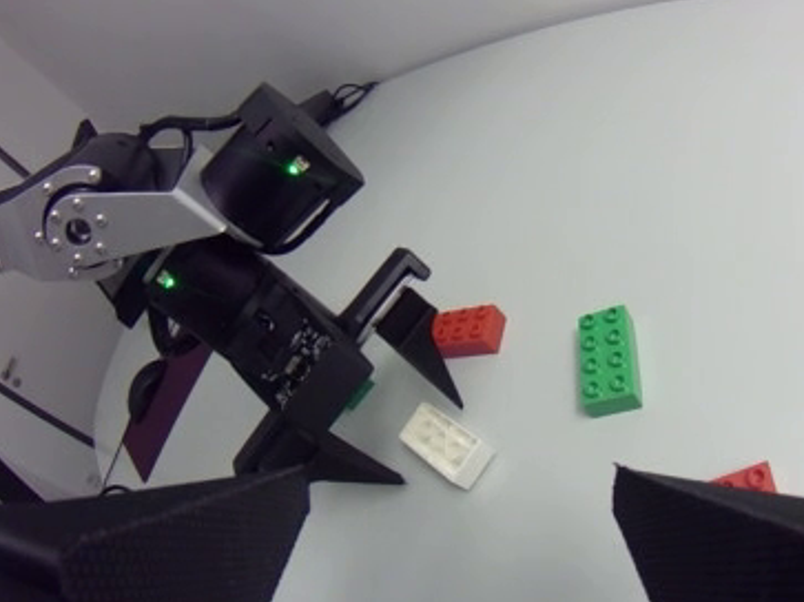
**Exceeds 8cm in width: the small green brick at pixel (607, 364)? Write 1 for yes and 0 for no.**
0

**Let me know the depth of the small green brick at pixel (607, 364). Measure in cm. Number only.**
28.4

